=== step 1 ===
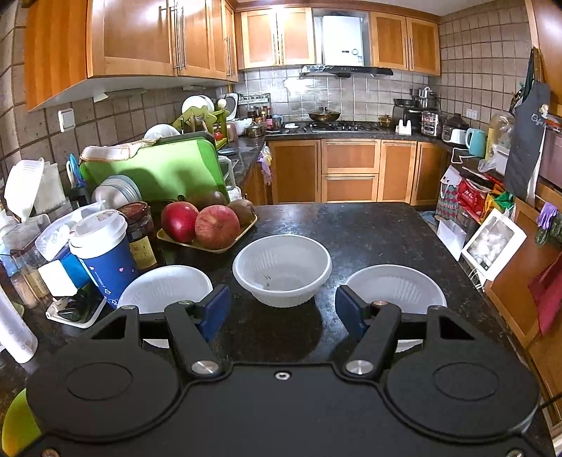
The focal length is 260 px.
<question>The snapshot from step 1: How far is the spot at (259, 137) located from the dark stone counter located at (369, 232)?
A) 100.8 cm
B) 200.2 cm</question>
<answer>B</answer>
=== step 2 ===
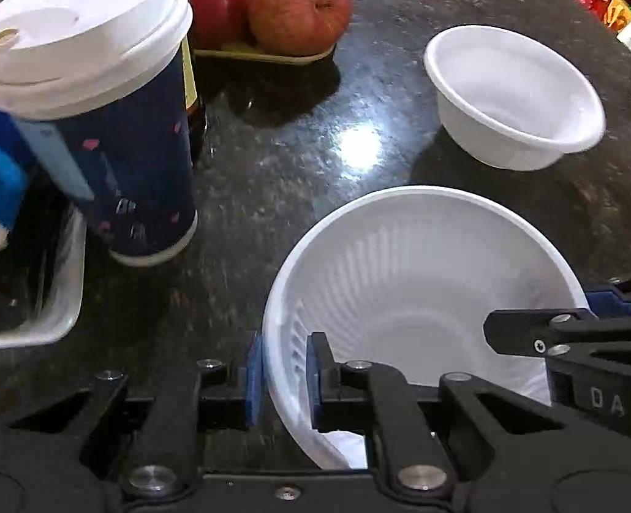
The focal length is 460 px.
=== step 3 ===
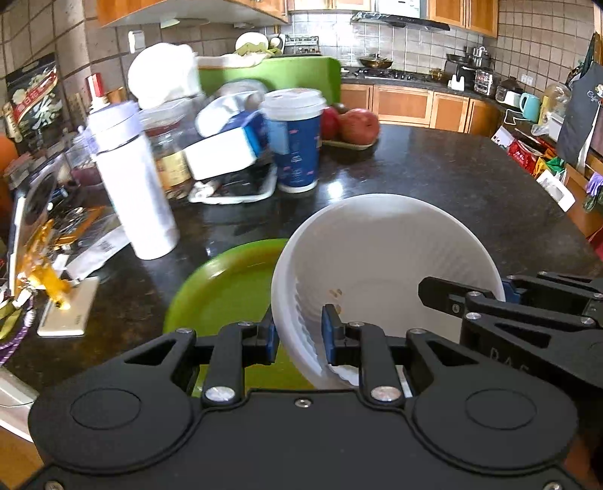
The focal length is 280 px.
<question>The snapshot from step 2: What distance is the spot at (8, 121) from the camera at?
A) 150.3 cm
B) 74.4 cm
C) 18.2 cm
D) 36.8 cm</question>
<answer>C</answer>
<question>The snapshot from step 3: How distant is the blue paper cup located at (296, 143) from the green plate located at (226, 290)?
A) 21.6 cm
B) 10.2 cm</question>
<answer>A</answer>
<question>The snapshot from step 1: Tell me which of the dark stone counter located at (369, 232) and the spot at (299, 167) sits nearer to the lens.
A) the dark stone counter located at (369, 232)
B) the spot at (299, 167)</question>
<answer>A</answer>
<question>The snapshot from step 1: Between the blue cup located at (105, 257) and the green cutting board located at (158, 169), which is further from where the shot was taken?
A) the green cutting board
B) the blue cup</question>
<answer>A</answer>
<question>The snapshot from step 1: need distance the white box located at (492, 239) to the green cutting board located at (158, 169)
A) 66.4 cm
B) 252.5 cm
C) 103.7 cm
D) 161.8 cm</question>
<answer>D</answer>
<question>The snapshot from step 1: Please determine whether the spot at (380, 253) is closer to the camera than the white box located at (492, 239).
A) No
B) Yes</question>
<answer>B</answer>
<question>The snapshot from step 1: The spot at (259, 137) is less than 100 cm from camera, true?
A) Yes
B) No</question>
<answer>B</answer>
